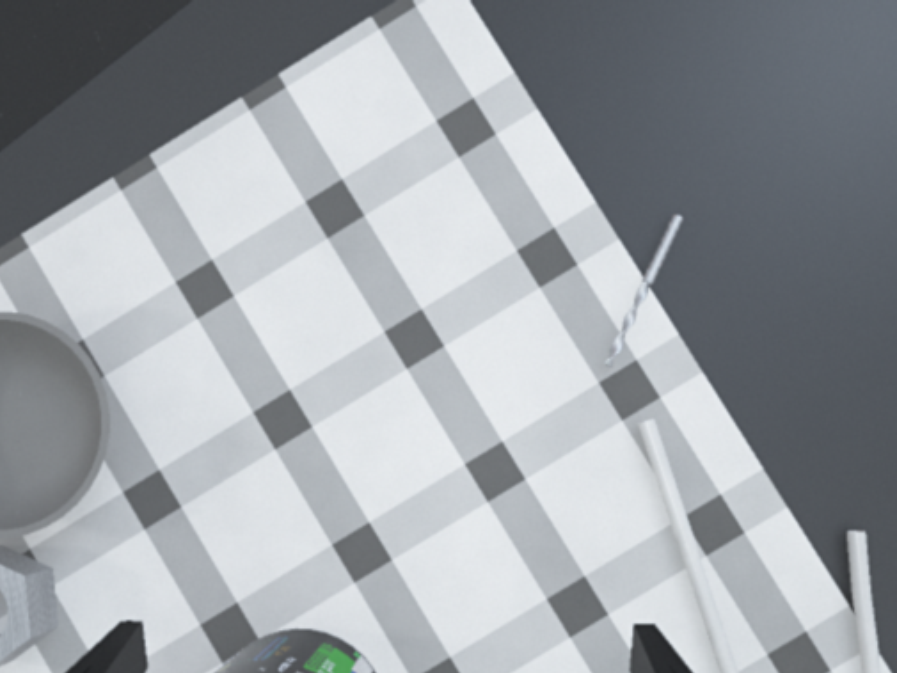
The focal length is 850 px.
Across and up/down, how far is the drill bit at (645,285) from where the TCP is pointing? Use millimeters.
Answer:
Right: 84 mm, then up: 36 mm.
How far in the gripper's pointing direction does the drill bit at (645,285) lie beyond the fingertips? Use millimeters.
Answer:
About 184 mm.
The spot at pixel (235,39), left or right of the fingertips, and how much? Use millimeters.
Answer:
Left: 72 mm.
